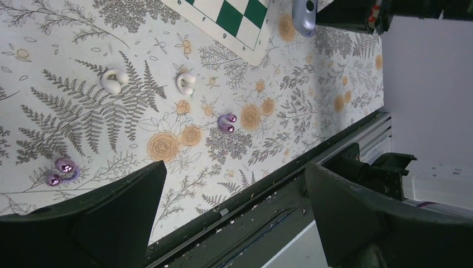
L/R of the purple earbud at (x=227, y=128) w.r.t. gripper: left
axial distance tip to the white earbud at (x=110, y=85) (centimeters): 11.8
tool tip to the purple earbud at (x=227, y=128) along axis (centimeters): 14.7
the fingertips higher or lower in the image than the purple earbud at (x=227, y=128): lower
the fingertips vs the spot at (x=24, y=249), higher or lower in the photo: higher
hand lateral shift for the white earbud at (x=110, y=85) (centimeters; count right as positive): -12.9
